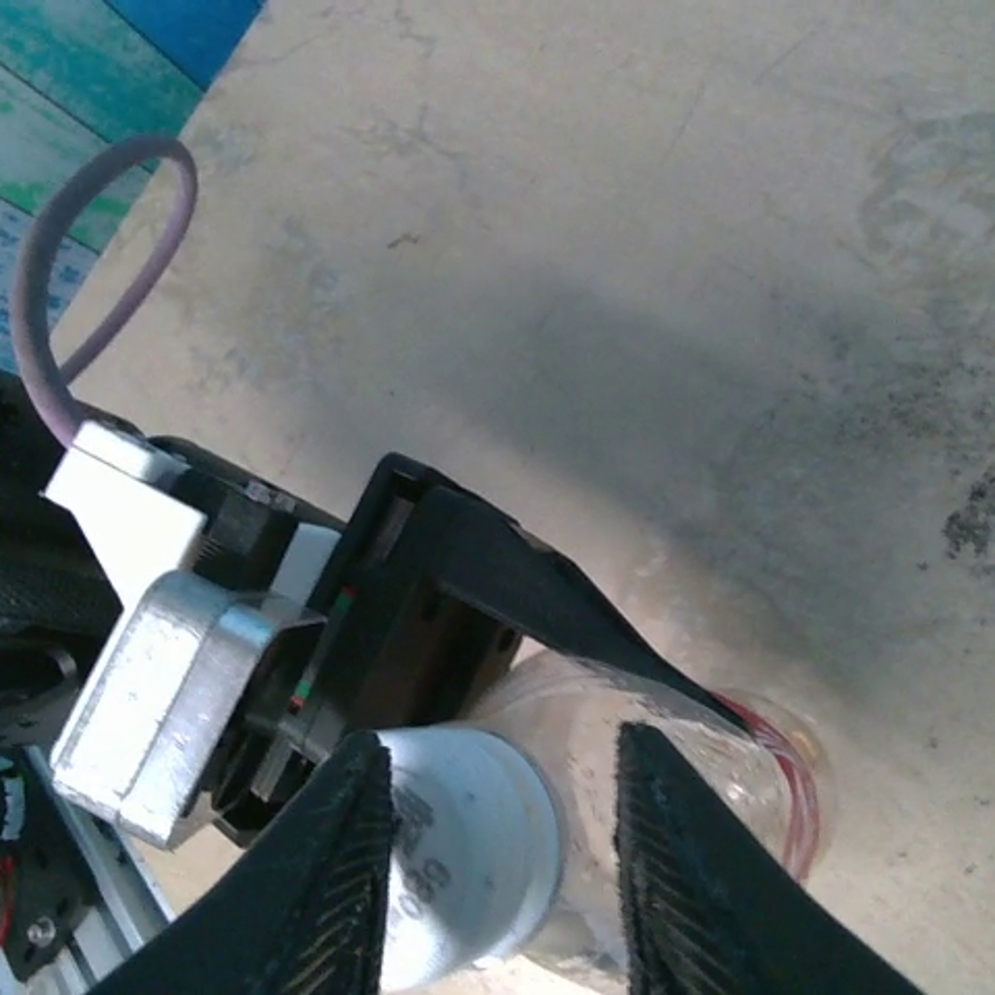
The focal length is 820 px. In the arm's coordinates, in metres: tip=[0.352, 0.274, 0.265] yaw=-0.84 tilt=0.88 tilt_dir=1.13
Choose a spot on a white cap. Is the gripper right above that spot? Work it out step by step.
White cap: at (477, 855)
Where the gripper would land: (792, 752)
Error right in the image ≈ -0.007 m
Error up in the image ≈ -0.011 m
Image right, in the arm's axes = (cos(yaw), sin(yaw)) = (cos(-0.84), sin(-0.84)) = (0.667, -0.745)
Image up, in the arm's axes = (-sin(yaw), cos(yaw)) = (0.745, 0.667)
Move = error right × image right + error up × image up = -0.007 × (0.667, -0.745) + (-0.011) × (0.745, 0.667) = (-0.013, -0.002) m
Goal = tip + move = (0.352, 0.274) + (-0.013, -0.002) = (0.339, 0.272) m
Distance to move = √((-0.013)² + (-0.002)²) = 0.013 m
Lined up (within 0.02 m)? 0.013 < 0.02, so yes
